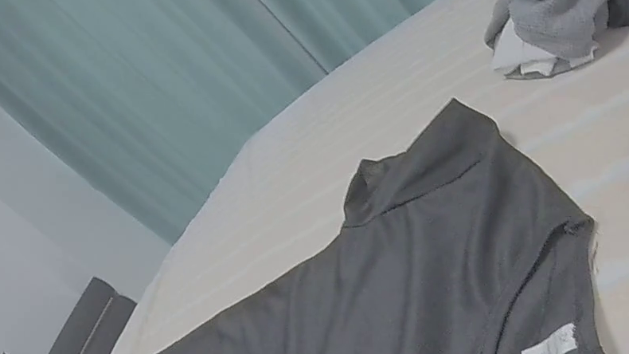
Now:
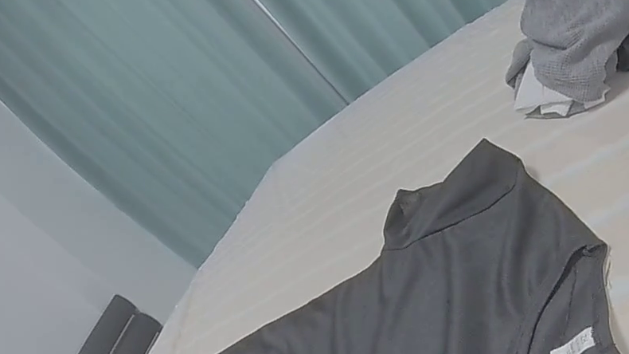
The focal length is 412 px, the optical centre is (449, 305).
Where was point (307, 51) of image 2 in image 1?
[285, 21]
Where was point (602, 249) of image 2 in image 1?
[588, 225]
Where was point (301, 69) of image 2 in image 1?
[279, 41]
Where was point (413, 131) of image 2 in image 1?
[387, 99]
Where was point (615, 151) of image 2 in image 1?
[604, 112]
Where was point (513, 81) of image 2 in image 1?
[493, 41]
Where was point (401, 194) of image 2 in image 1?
[365, 164]
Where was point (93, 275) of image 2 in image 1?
[72, 259]
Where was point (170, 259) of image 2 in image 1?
[152, 240]
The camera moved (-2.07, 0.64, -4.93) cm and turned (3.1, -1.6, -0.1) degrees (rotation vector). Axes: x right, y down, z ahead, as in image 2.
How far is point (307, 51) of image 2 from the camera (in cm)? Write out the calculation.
Same point in image 1: (285, 21)
Lens distortion: too large to triangulate
Depth by eye: about 151.2 cm
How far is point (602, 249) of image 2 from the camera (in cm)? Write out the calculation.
Same point in image 1: (588, 225)
Lens distortion: small
With the camera's turn undone = (588, 225) rotated by (-3.1, 1.6, 0.1) degrees = (600, 247)
Parallax in x = 600 - 602 = -2 px, too small to triangulate
Depth by eye: about 28.1 cm
